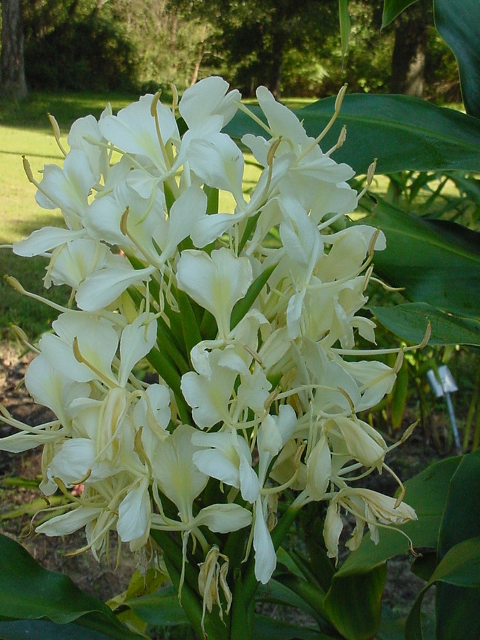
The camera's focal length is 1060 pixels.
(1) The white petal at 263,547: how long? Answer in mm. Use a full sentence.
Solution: The estimated length of the white petal at 263,547 is 50 mm.
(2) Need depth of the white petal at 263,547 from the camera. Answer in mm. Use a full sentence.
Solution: By my estimate, the white petal at 263,547 is 616 mm from the camera.
